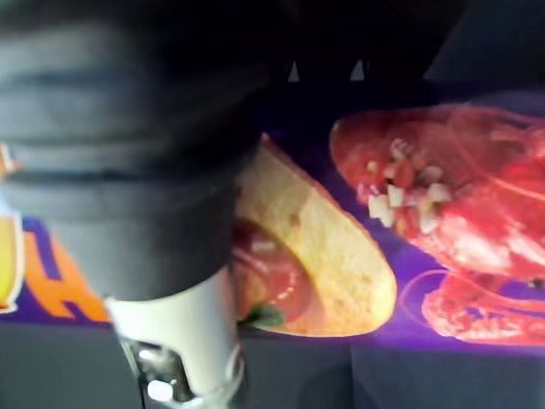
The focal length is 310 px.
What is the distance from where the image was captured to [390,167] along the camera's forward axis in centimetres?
7.0

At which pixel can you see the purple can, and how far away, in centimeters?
(439, 214), 6.9 centimeters

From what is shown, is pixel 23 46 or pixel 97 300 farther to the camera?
pixel 97 300

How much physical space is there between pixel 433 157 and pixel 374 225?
1.9 centimetres

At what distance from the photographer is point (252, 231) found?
0.073 m

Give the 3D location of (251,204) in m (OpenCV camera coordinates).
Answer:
(-0.005, 0.000, 0.072)

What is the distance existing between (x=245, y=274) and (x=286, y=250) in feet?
0.038

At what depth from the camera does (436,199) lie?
0.224 feet

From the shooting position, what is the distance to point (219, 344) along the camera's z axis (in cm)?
7.2

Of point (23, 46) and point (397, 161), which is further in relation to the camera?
point (397, 161)

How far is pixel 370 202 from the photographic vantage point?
0.233 feet

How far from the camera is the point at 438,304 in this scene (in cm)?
7.5

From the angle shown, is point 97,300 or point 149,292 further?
point 97,300

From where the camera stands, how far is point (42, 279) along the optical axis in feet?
0.268

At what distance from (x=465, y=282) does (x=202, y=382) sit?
65 mm

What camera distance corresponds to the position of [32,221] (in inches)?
2.98

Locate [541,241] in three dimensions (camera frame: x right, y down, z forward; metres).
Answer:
(0.057, 0.008, 0.067)

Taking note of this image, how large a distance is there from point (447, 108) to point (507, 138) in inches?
0.53
